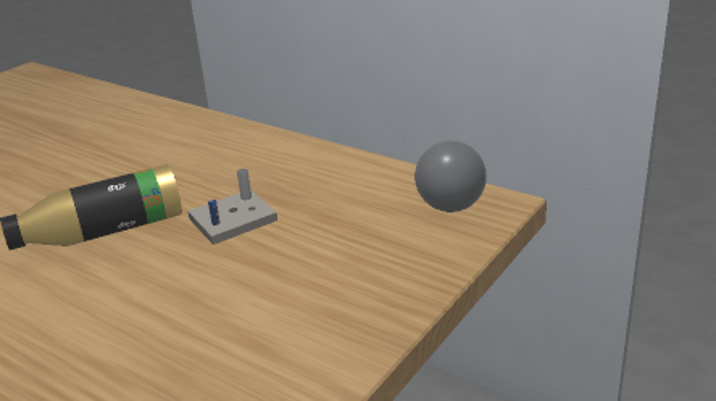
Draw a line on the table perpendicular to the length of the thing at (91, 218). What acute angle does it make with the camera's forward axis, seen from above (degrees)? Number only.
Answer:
26
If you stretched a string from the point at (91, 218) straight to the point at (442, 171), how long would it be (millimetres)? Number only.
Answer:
313
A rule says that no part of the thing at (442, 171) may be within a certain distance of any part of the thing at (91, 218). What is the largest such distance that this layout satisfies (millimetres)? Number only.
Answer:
218
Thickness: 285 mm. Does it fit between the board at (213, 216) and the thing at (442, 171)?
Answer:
No.
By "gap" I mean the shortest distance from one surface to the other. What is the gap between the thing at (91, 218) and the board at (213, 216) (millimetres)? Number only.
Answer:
6
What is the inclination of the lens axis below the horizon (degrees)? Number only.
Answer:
31
